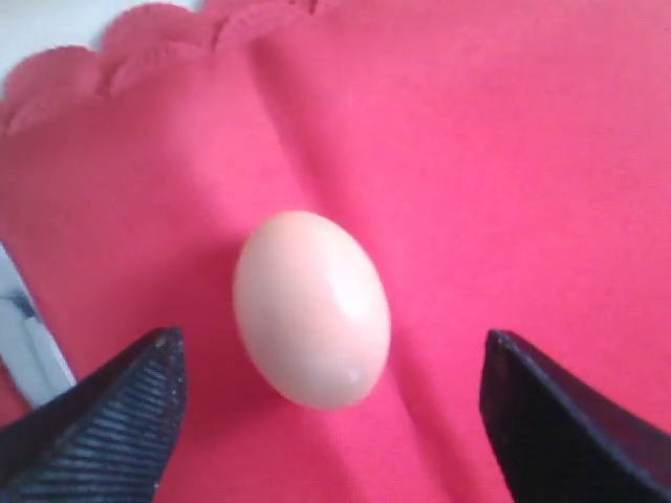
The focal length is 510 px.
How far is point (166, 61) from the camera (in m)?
0.171
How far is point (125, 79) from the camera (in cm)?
16.8
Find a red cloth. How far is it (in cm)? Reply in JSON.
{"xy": [485, 138], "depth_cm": 18.2}
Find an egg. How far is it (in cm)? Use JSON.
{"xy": [310, 306], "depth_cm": 13.2}
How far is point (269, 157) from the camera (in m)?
0.172
